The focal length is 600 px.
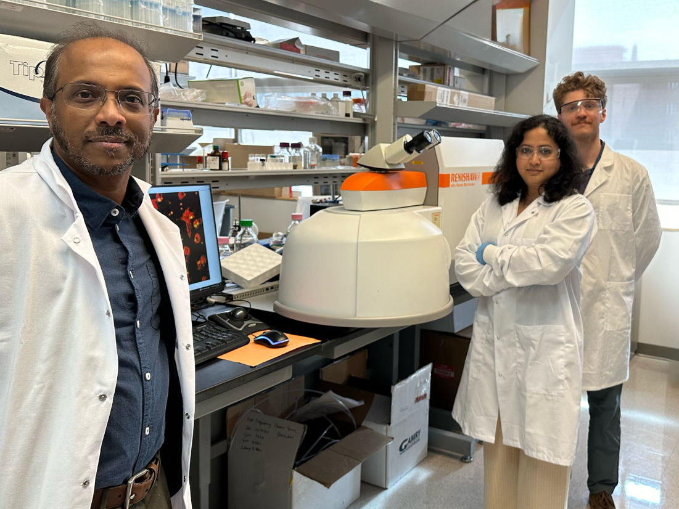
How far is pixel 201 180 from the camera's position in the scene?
2.58m

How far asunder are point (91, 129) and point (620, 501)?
2.41 m

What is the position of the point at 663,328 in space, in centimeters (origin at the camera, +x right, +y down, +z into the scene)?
(220, 50, 406)

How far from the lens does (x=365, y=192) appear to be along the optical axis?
186 cm

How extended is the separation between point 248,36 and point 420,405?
1.83 meters

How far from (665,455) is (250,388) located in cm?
225

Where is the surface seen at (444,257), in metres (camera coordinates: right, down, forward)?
(0.33, 0.01, 1.86)

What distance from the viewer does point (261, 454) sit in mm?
2104

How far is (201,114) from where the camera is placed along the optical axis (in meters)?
2.55

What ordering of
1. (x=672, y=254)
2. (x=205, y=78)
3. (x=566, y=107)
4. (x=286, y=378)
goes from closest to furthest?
(x=286, y=378) < (x=566, y=107) < (x=205, y=78) < (x=672, y=254)

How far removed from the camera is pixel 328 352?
5.74 feet

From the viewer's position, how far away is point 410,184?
6.89 ft

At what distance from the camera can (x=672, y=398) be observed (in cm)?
348

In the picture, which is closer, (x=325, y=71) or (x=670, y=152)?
(x=325, y=71)

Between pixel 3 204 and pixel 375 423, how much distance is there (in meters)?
1.90

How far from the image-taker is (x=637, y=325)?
4160 millimetres

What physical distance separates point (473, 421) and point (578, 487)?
2.76ft

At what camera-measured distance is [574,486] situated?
2.53m

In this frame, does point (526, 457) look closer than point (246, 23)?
Yes

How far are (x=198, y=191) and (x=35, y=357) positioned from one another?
3.45ft

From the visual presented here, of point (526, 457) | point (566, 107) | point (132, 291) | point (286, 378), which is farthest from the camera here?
point (566, 107)

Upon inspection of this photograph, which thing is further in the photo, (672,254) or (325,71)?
(672,254)

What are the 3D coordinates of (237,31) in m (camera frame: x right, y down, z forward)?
(-0.45, -0.98, 2.63)
